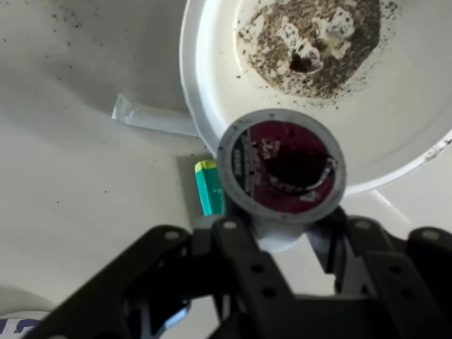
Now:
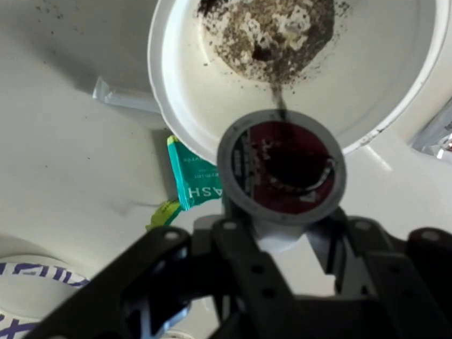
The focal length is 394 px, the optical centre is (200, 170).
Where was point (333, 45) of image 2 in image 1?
[380, 52]
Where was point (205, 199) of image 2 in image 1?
hidden
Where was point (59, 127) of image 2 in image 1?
[74, 154]
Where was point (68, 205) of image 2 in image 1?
[80, 249]
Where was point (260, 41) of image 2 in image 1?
[298, 49]
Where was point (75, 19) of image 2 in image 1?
[95, 28]
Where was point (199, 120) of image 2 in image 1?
hidden
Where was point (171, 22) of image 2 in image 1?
[207, 11]
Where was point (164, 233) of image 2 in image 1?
on the gripper
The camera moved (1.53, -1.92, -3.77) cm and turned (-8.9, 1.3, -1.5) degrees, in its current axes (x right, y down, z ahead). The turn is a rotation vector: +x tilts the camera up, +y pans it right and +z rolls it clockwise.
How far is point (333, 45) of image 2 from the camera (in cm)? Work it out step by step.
In image 1: (380, 52)
Lens distortion: small
Without the rotation = (380, 52) rotated by (8.9, -1.3, 1.5) degrees = (384, -12)
Shift in y = -12 - 45 = -57 px
Pixels from centre = -12 - 170 = -182 px
Depth = (focal length * move down - pixels from centre * move ahead) / shift = (394 * (-1.92) - (-182) * (-3.77)) / (-57) = (-756.48 - 686.14) / (-57) = -1442.62 / (-57) = 25.3 cm
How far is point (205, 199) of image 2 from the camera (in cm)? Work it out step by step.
In image 1: hidden, so can't triangulate
Estimated depth ≈ 32.7 cm
